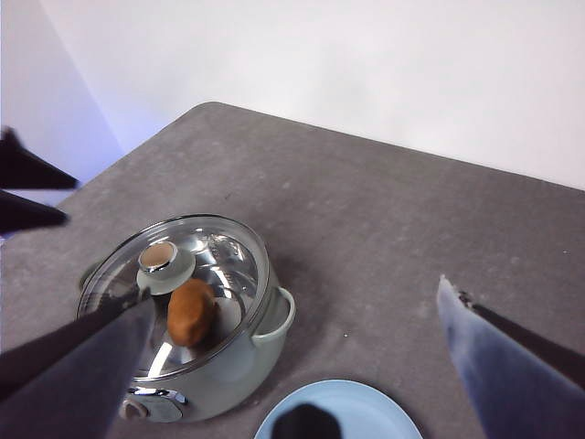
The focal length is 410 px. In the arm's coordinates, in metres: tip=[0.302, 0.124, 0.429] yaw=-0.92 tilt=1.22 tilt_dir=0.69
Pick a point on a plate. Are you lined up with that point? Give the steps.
Plate: pixel (366, 415)
Where the gripper would land if lowered vertically: below the picture
Error right in the picture ≈ 0.043 m
Error up in the picture ≈ 0.128 m
Picture right, in the arm's axes = (cos(yaw), sin(yaw)) = (cos(-0.92), sin(-0.92)) = (0.606, -0.796)
Picture up, in the arm's axes = (-sin(yaw), cos(yaw)) = (0.796, 0.606)
Move = error right · picture right + error up · picture up = 0.043 · (0.606, -0.796) + 0.128 · (0.796, 0.606) = (0.128, 0.043) m
New position = tip + move = (0.302, 0.124) + (0.128, 0.043) = (0.430, 0.167) m
Length of the move = √(0.128² + 0.043²) = 0.135 m
Lined up (within 0.02 m)? 0.135 ≥ 0.02, so no
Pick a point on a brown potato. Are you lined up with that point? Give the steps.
Brown potato: pixel (192, 305)
Where the gripper would land if lowered vertically: below the picture
Error right in the picture ≈ -0.161 m
Error up in the picture ≈ 0.226 m
Picture right, in the arm's axes = (cos(yaw), sin(yaw)) = (cos(-0.92), sin(-0.92)) = (0.606, -0.796)
Picture up, in the arm's axes = (-sin(yaw), cos(yaw)) = (0.796, 0.606)
Move = error right · picture right + error up · picture up = -0.161 · (0.606, -0.796) + 0.226 · (0.796, 0.606) = (0.082, 0.265) m
New position = tip + move = (0.302, 0.124) + (0.082, 0.265) = (0.384, 0.389) m
Length of the move = √(0.082² + 0.265²) = 0.277 m
Lined up (within 0.02 m)? 0.277 ≥ 0.02, so no
